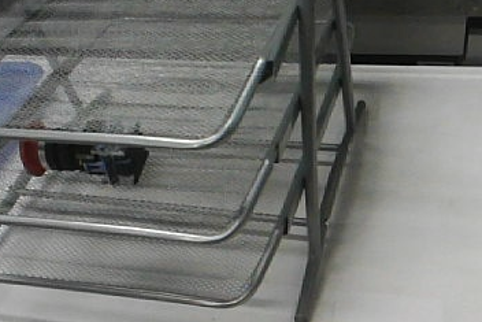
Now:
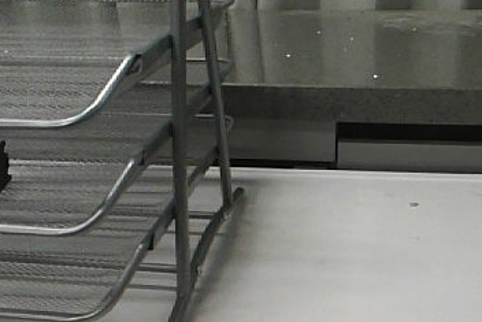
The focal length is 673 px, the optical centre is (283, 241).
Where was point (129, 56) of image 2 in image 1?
[259, 58]
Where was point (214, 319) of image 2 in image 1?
[344, 279]
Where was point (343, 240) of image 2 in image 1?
[472, 173]
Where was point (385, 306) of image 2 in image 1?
out of view
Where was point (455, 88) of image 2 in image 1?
out of view
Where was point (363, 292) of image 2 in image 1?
out of view
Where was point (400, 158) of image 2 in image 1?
out of view
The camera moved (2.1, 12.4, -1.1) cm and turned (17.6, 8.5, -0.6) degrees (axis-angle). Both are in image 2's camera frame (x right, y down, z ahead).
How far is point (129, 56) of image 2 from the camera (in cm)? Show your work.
Match in image 1: (259, 58)
Lens distortion: small
With the camera's turn undone = (259, 58) rotated by (-17.6, -8.5, 0.6) degrees = (160, 267)
Parallax in y = 267 - 56 = 211 px
Pixels from centre = 267 - 241 = 26 px
Depth = (focal length * move down - pixels from centre * move ahead) / parallax = (673 * 12.4 - 26 * (-1.1)) / 211 = (8345.2 - (-28.6)) / 211 = 8373.8 / 211 = 39.7 cm
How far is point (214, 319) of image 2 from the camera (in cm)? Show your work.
Match in image 1: (344, 279)
Lens distortion: small
With the camera's turn undone = (344, 279) rotated by (-17.6, -8.5, 0.6) degrees = (242, 497)
Parallax in y = 497 - 319 = 178 px
Pixels from centre = 497 - 241 = 256 px
Depth = (focal length * move down - pixels from centre * move ahead) / parallax = (673 * 12.4 - 256 * (-1.1)) / 178 = (8345.2 - (-281.6)) / 178 = 8626.8 / 178 = 48.5 cm
